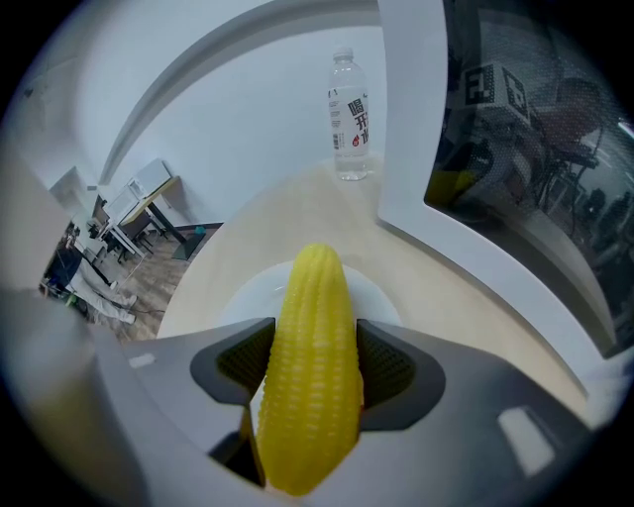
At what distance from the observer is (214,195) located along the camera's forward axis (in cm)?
120.2

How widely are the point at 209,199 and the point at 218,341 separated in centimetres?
163.7

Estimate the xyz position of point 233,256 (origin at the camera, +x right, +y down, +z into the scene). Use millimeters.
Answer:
(-110, 12, 181)

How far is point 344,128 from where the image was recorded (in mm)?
195

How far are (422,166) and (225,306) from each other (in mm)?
220

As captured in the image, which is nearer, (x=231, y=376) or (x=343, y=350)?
(x=231, y=376)

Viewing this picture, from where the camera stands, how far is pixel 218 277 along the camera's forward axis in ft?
0.534

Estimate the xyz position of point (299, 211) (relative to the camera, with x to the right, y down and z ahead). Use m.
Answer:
(-0.027, -0.056, 0.223)

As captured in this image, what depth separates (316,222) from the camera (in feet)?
0.656

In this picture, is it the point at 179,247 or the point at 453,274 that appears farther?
the point at 179,247

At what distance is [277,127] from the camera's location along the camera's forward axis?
73.6 centimetres

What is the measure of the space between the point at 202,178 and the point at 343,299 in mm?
1560

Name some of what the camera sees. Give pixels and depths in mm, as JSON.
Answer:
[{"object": "plate", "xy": [248, 292], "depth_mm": 133}, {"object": "corn cob", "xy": [316, 326], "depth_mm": 88}]

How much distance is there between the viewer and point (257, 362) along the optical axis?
0.079 m

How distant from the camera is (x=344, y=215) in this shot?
0.200 m

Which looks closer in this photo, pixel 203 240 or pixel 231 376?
pixel 231 376

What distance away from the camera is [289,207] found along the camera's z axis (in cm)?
23.4

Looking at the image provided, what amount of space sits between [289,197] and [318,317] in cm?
21.9
